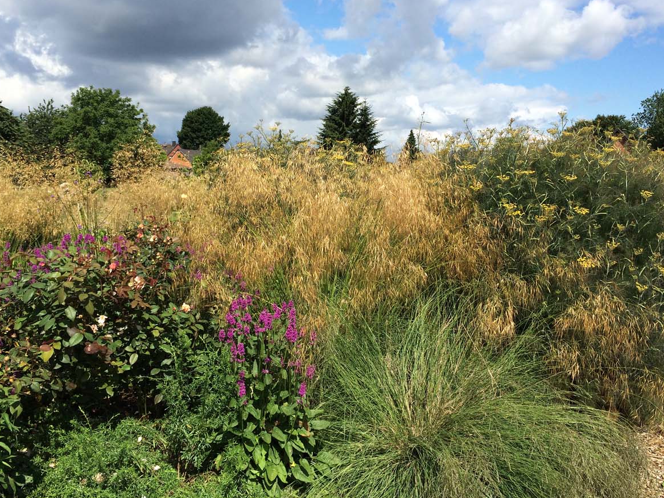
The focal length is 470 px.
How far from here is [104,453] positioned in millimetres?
2460

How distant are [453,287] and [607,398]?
4.45 ft

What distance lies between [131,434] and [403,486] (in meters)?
1.62

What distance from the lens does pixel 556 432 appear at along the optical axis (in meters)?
2.74

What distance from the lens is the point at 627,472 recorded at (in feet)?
9.07

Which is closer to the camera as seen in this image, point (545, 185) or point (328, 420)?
point (328, 420)

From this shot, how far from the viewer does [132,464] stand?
2.60 meters

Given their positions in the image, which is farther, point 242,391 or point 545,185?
point 545,185

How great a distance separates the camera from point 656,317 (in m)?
3.41

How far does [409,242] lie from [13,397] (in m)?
2.77

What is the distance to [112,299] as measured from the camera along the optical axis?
107 inches

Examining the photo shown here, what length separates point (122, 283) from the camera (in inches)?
108

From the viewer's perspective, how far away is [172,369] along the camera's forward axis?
291 cm

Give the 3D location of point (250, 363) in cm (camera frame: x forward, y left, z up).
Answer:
(269, 47, -65)

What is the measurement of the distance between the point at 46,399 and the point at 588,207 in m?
4.17

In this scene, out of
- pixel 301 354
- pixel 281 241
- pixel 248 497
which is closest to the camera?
pixel 248 497

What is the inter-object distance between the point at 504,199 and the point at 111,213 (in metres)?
4.40

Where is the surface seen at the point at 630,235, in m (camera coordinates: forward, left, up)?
(3.88, -2.45, 0.11)

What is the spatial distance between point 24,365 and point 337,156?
3.60 meters

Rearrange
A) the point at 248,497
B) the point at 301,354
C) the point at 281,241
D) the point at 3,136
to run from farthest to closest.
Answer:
the point at 3,136 > the point at 281,241 > the point at 301,354 > the point at 248,497

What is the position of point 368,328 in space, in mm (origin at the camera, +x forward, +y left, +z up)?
(3357, -258, -564)

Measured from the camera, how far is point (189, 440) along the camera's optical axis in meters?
2.59
